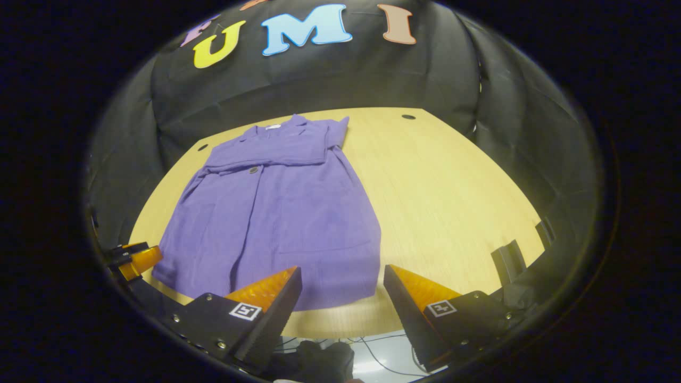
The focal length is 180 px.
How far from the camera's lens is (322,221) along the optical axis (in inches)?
9.06

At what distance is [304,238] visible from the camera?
211mm

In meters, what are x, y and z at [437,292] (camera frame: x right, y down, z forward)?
(0.064, 0.074, 0.085)

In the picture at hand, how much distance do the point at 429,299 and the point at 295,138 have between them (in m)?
0.440

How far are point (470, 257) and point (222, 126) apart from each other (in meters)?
0.972

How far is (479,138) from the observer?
22.06 inches

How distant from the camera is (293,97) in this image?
0.558m

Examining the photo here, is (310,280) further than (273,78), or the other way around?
(273,78)

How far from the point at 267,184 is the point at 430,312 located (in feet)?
1.022

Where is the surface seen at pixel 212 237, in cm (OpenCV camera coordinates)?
(-21.2, 7.7, 21.4)

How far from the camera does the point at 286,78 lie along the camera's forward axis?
0.483m

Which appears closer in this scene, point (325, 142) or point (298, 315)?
point (298, 315)

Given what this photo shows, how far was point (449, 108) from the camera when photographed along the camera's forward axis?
56.3cm

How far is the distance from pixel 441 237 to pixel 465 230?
0.049 m

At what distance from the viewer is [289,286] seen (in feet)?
0.351

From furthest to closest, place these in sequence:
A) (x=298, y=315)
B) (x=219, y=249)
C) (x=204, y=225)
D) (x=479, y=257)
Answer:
(x=204, y=225)
(x=219, y=249)
(x=479, y=257)
(x=298, y=315)

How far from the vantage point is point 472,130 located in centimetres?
58.8

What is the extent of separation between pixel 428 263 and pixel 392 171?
19.9 centimetres

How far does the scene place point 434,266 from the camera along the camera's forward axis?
0.570 feet

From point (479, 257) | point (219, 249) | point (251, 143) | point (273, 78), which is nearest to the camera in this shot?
point (479, 257)

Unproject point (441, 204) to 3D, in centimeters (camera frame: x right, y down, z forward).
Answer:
(16.1, 1.5, 24.3)

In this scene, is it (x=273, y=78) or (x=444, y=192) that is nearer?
(x=444, y=192)

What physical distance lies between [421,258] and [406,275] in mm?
81
